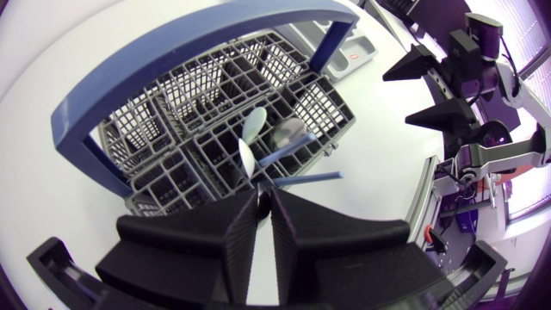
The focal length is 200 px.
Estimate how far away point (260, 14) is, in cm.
6.5
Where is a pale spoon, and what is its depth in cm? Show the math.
Location: (252, 129)
Opposite edges: (243, 139), (264, 108)
Apparent span = sqrt((264 - 243)^2 + (139 - 108)^2) = 37 px
Real span ≈ 2.6 cm
Distance from the camera = focal length * real span / apparent span = 200 * 2.6 / 37 = 14.1 cm
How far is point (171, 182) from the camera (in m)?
0.118
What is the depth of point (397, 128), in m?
0.407
